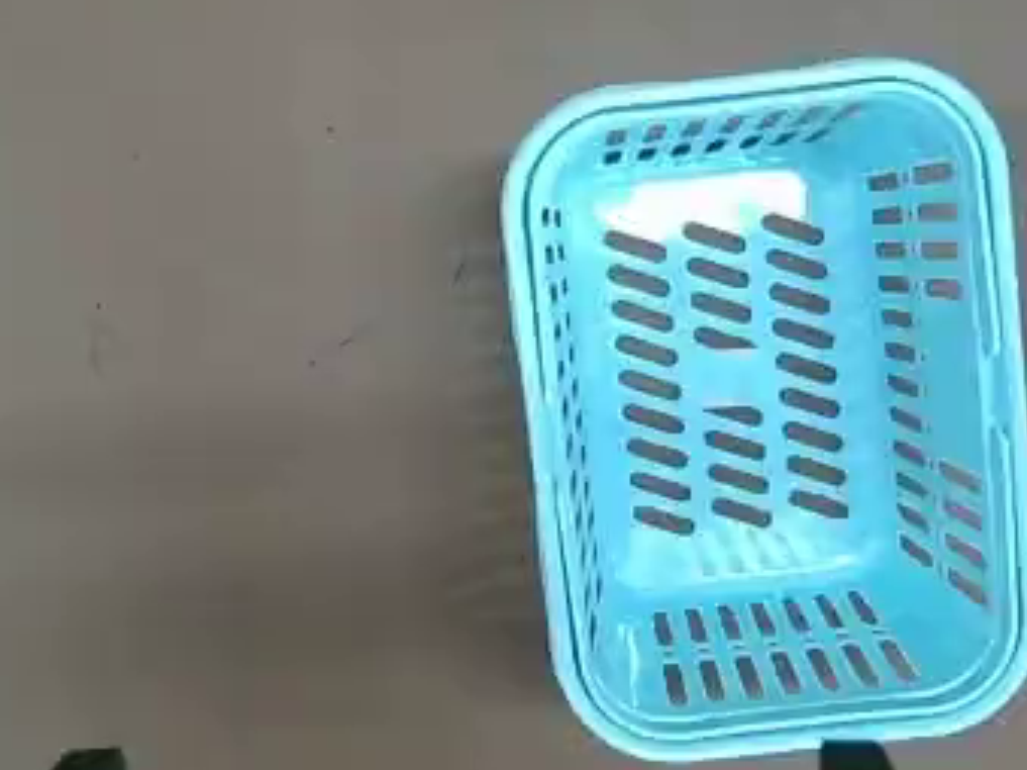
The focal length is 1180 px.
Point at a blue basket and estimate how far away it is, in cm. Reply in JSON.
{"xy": [777, 416], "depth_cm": 61.6}
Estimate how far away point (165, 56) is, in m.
0.614
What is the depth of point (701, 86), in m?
0.456
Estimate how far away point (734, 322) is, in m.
0.613
